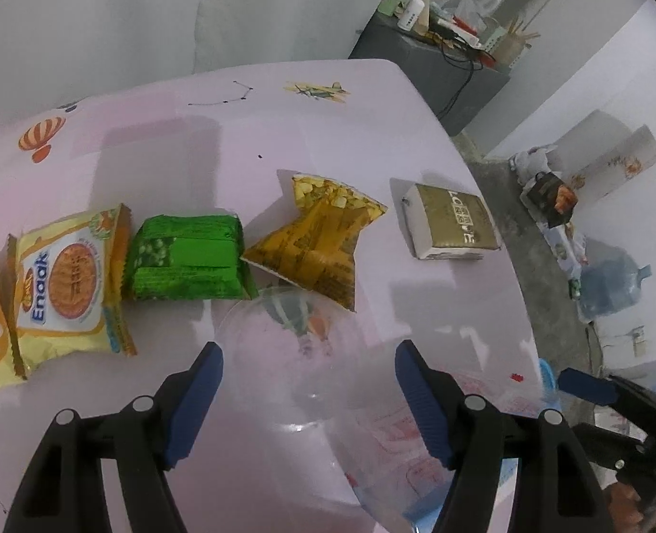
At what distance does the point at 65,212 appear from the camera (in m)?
0.14

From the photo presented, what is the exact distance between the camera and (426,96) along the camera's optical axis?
724 millimetres

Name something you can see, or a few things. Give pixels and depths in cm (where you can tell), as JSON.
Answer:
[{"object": "gold box", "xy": [452, 222], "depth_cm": 20.3}, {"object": "clear plastic bag", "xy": [412, 438]}, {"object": "pink table", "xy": [260, 112], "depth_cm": 22.2}]

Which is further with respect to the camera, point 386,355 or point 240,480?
point 386,355

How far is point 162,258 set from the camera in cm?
13.6

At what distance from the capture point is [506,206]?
1.06 meters

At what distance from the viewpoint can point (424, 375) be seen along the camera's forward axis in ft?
0.30

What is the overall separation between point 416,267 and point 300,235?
101 millimetres

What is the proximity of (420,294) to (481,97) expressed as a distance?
0.99 meters

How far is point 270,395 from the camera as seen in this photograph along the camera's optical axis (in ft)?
0.50

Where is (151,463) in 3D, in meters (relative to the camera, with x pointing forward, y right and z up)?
(0.048, -0.040, -0.046)

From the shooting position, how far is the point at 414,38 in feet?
1.78

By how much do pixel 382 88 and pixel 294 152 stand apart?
0.18 meters

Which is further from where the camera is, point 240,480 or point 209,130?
point 209,130

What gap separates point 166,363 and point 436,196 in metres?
0.21

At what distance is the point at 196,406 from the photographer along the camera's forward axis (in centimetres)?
8.1

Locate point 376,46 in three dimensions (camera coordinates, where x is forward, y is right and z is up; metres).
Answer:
(0.593, 0.132, 0.566)

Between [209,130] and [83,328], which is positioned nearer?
[83,328]
